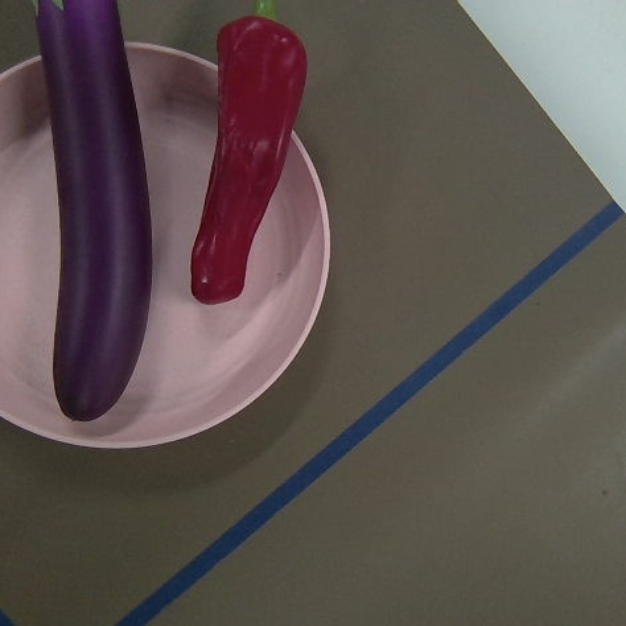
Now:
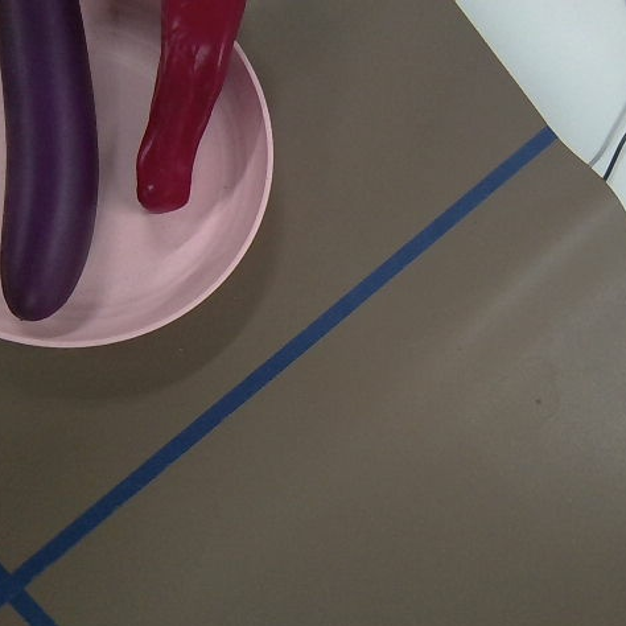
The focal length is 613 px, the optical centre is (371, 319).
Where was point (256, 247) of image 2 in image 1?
[310, 334]
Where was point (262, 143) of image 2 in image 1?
[318, 230]
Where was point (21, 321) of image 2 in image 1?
[73, 421]
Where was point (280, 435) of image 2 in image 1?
[334, 530]
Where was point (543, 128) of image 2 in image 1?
[609, 204]
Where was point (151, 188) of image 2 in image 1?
[205, 281]
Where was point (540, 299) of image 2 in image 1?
[606, 384]
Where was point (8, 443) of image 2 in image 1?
[58, 539]
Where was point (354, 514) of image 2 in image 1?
[410, 614]
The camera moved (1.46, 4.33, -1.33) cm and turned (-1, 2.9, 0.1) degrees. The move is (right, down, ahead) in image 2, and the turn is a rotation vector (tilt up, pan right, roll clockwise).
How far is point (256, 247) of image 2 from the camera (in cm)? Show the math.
In image 1: (310, 334)
Lens distortion: small
Corrected for the turn = (310, 334) rotated by (1, -2.9, -0.1) degrees = (279, 323)
Disparity in y = 323 - 247 = 76 px
Pixels from centre = 323 - 319 = 4 px
Depth = (focal length × move down - pixels from centre × move ahead) / disparity = (613 × 4.33 - 4 × (-1.33)) / 76 = (2654.29 - (-5.32)) / 76 = 2659.61 / 76 = 35.0 cm
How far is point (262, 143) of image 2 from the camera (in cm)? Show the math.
In image 1: (318, 230)
Lens distortion: small
Corrected for the turn = (318, 230) rotated by (1, -2.9, -0.1) degrees = (286, 219)
Disparity in y = 219 - 143 = 76 px
Pixels from centre = 219 - 319 = -100 px
Depth = (focal length × move down - pixels from centre × move ahead) / disparity = (613 × 4.33 - (-100) × (-1.33)) / 76 = (2654.29 - 133) / 76 = 2521.29 / 76 = 33.2 cm
